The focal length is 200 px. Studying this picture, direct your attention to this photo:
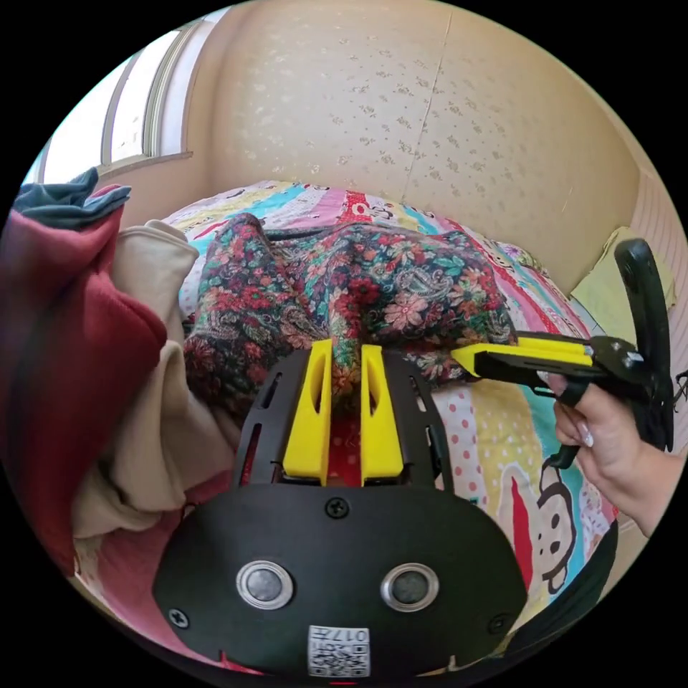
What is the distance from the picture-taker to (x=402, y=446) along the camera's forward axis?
2.75 inches

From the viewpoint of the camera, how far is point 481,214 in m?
1.147

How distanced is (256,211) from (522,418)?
970 mm

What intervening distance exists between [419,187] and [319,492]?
66.42 inches

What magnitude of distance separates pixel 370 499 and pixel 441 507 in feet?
0.069

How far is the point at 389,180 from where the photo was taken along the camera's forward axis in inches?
43.44

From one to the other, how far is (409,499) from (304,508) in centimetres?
3.0

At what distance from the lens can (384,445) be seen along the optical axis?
71 mm

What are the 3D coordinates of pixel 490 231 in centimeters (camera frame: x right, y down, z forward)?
(115.5, -97.2, 122.0)

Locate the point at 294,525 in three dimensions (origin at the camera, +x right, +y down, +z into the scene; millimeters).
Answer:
(-14, 46, 41)

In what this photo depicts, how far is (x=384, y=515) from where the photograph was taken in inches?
1.73

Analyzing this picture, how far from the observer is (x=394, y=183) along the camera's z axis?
43.80 inches

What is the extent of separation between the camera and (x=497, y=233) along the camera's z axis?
1.220m

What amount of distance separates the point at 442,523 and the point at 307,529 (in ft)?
0.121

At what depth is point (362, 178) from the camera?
1.115 meters

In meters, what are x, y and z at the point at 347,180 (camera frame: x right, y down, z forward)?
(0.004, -1.214, 1.134)

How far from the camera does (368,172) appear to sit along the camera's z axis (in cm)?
107.7

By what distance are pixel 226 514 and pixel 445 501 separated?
6.4cm
